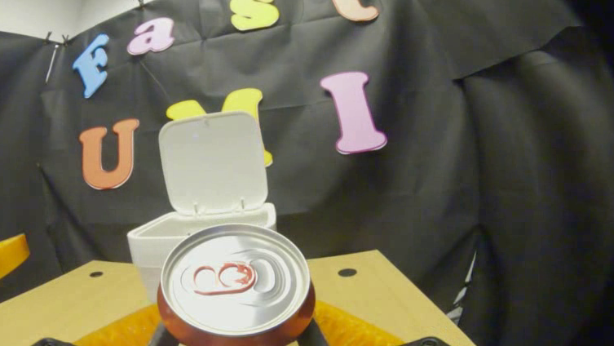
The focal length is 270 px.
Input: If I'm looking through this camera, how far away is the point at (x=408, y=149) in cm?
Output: 81.5
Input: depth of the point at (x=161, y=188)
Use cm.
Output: 80.7
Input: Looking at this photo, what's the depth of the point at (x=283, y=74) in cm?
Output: 84.2
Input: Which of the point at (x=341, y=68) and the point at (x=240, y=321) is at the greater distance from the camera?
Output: point at (x=341, y=68)
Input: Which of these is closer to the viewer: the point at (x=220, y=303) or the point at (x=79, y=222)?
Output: point at (x=220, y=303)
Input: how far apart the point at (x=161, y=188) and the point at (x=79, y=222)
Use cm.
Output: 46.2
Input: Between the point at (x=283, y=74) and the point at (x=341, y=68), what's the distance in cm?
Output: 20.1
